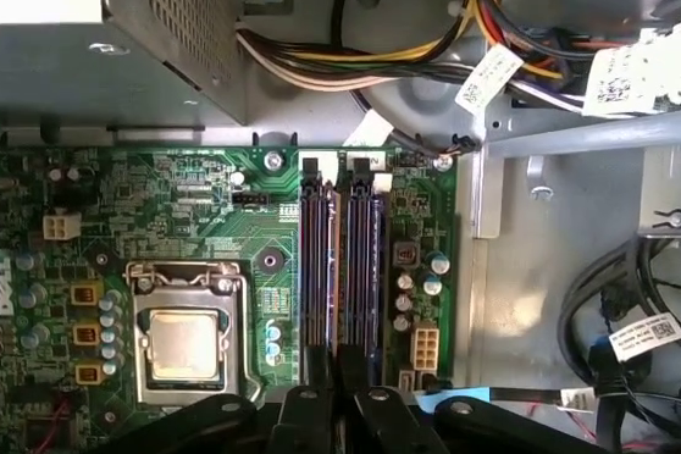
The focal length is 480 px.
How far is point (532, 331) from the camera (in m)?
0.23
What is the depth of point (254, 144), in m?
0.21
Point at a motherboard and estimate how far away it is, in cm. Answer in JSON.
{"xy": [97, 289], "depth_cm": 21.2}
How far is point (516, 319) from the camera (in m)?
0.23
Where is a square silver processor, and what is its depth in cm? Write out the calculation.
Location: (184, 333)
Endpoints: (183, 309), (183, 381)
Size in the image = 381 - 309 = 72 px
Actual size ~ 3.3 cm
Distance = focal length * actual size / size in the image = 480 * 3.3 / 72 = 22.0 cm
